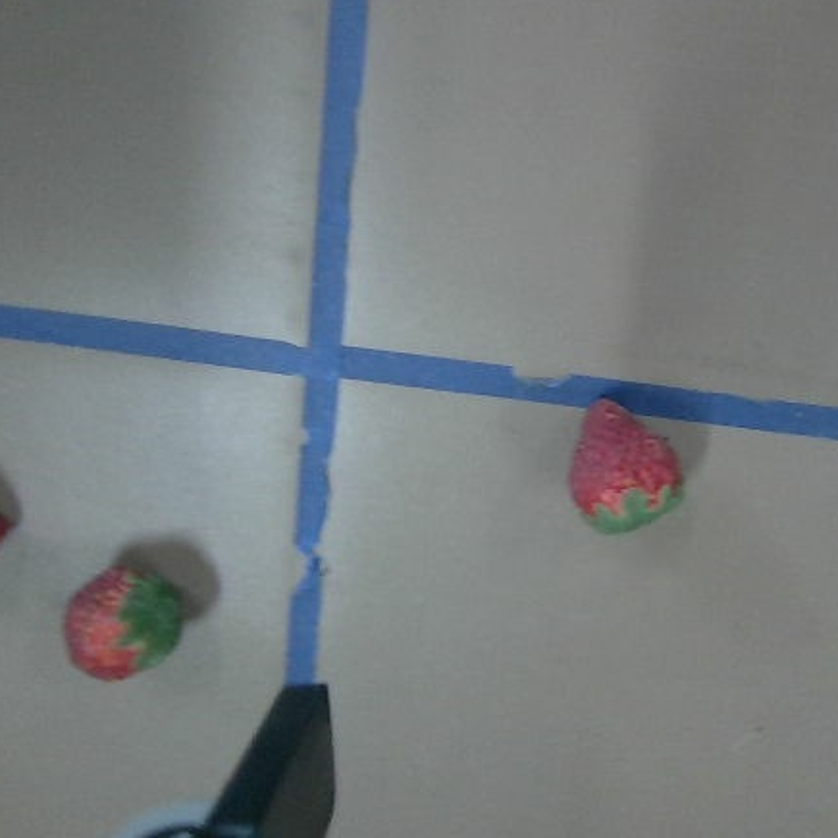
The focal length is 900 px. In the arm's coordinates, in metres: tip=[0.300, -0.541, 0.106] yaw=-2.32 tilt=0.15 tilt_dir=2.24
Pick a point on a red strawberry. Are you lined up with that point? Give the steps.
Red strawberry: pixel (625, 467)
Spot straight below the gripper: (585, 519)
Gap right in the image ≈ 0.010 m
Gap up in the image ≈ 0.015 m
Image right, in the arm's axes = (cos(yaw), sin(yaw)) = (cos(-2.32), sin(-2.32)) = (-0.681, -0.732)
Image up, in the arm's axes = (-sin(yaw), cos(yaw)) = (0.732, -0.681)
Move = gap right × image right + gap up × image up = 0.010 × (-0.681, -0.732) + 0.015 × (0.732, -0.681) = (0.004, -0.018) m
Goal = tip + move = (0.300, -0.541) + (0.004, -0.018) = (0.304, -0.559) m
Length of the move = √(0.004² + (-0.018)²) = 0.018 m
Lined up (within 0.02 m)? 0.018 < 0.02, so yes
